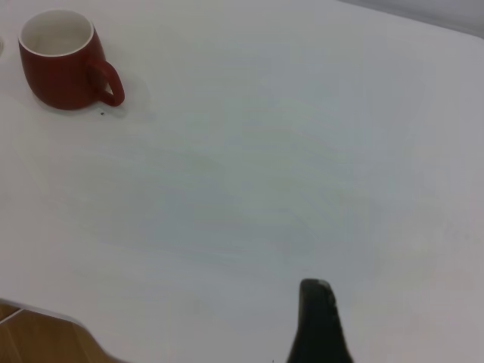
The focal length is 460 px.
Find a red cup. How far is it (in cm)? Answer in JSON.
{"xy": [64, 64], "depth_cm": 50.5}
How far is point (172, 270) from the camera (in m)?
0.48
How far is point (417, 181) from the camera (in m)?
0.56
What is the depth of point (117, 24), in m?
0.65
